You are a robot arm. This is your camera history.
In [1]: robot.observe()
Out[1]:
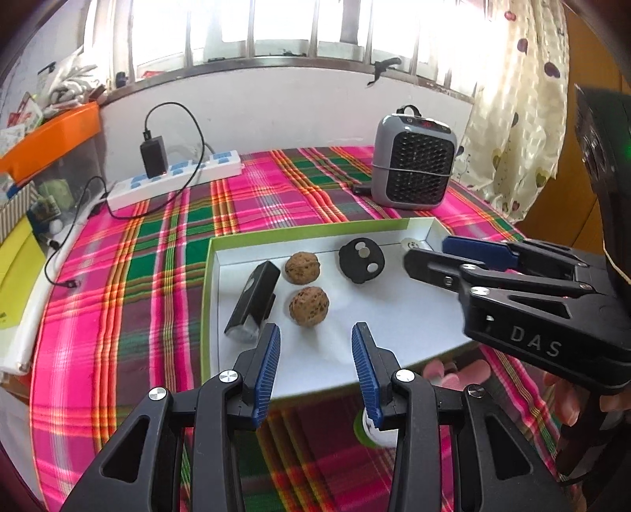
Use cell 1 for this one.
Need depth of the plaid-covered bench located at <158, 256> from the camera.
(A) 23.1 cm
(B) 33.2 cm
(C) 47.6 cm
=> A
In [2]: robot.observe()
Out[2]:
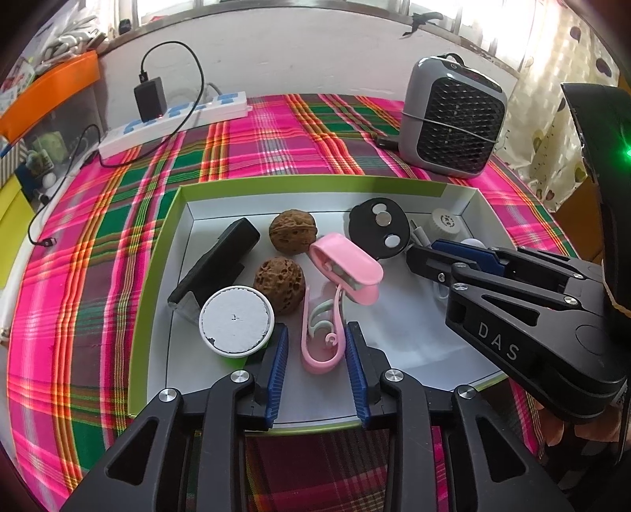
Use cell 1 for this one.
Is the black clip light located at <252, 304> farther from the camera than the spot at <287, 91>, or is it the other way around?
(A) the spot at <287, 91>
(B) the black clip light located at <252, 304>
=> A
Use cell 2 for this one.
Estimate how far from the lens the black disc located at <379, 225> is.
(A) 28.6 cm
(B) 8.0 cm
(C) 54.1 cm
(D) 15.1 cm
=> D
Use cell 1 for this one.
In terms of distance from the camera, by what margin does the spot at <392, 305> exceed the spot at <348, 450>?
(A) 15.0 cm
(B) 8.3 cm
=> B
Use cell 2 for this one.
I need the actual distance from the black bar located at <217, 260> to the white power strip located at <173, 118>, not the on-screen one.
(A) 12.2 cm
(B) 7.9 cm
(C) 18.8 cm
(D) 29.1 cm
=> D
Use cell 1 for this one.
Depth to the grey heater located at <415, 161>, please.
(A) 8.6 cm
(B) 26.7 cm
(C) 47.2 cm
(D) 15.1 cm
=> B
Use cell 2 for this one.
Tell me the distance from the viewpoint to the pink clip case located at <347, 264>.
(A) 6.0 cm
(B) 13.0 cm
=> B
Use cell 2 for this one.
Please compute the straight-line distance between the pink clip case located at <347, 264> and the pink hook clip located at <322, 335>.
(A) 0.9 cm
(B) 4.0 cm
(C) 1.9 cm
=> B
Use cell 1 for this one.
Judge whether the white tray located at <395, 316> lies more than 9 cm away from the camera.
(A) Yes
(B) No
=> A
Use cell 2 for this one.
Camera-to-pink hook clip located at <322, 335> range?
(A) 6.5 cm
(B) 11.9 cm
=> B
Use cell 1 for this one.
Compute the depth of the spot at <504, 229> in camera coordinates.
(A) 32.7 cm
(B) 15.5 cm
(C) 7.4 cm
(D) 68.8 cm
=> A
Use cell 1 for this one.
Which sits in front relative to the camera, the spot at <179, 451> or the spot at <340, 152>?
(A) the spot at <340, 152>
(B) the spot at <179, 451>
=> B
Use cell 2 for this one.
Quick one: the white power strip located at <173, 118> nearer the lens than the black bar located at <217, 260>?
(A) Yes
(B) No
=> B
